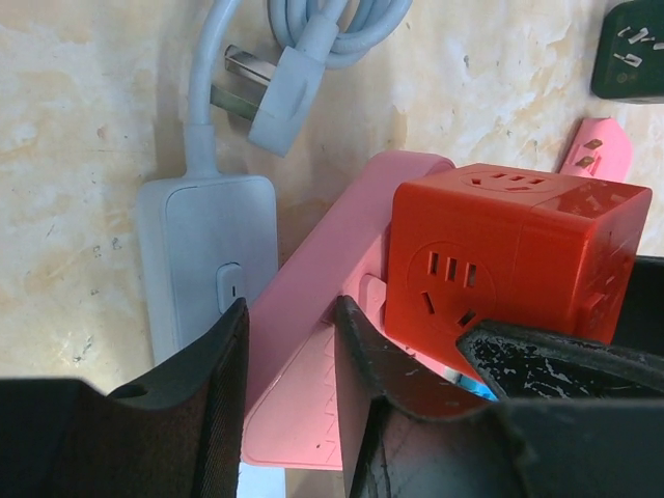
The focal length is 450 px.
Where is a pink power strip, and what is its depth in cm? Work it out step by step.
Pixel: (335, 267)
Edge pixels: (267, 464), (384, 152)
Apparent size = sqrt((384 - 267)^2 + (464 - 152)^2) = 333 px
Physical size: about 11.8 cm
Distance from the camera = focal length * physical size / apparent size = 450 * 11.8 / 333 = 15.9 cm
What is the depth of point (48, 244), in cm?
15.0
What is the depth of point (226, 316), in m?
0.12
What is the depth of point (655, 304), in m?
0.15
